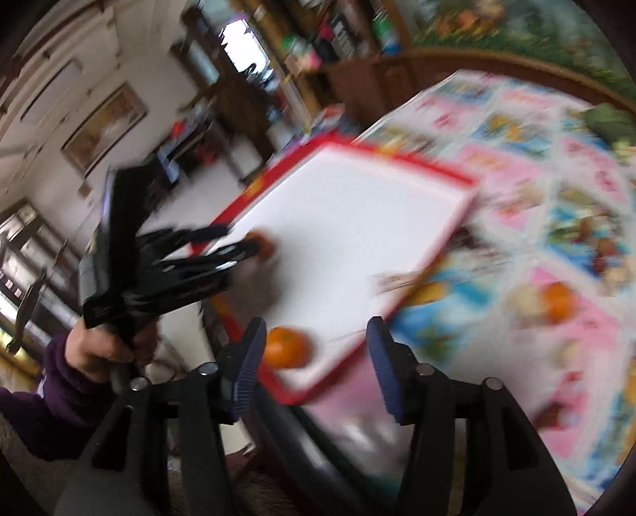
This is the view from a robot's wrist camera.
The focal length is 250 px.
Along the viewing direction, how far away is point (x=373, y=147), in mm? about 289 mm
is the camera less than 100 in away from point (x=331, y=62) yes
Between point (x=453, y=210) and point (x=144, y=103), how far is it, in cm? about 525 cm
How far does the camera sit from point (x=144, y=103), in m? about 3.00 m
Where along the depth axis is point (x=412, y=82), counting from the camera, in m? about 1.09 m
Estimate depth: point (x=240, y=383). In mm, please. about 78 mm
